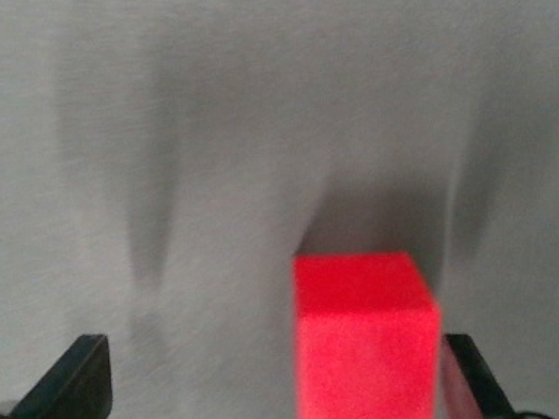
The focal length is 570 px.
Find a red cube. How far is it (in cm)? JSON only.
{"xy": [364, 343], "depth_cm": 12.8}
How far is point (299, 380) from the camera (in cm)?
13.1
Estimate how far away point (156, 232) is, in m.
0.151
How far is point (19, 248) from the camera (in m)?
0.150
